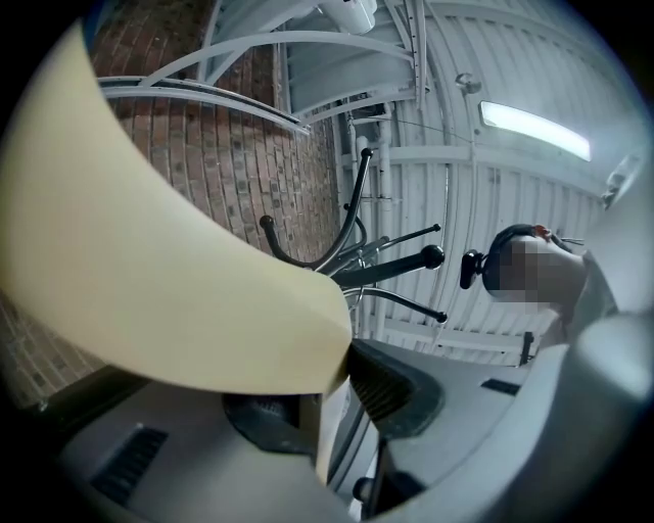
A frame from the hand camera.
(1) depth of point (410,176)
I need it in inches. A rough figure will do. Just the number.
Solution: 51
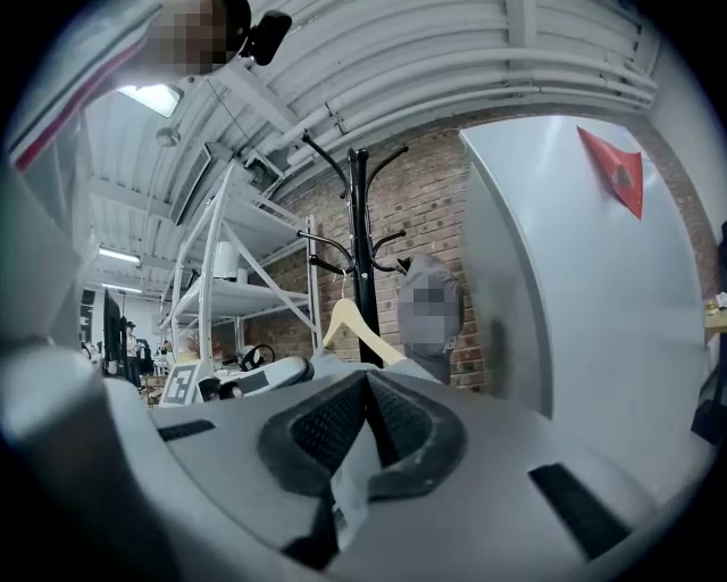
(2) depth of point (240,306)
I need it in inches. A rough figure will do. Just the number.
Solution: 40
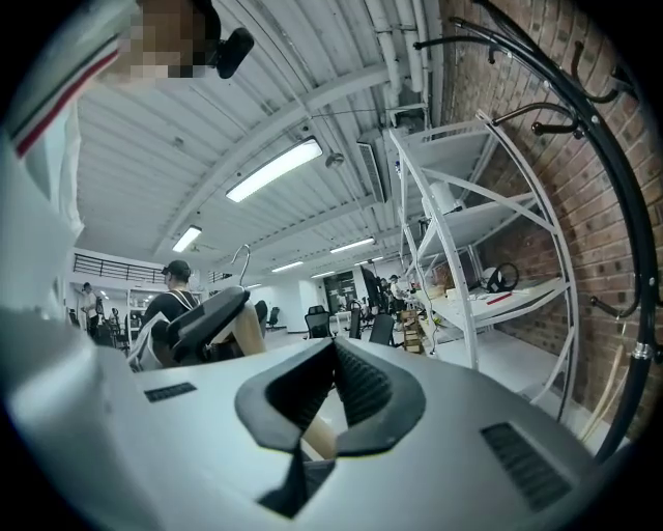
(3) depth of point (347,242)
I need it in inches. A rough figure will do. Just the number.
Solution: 165
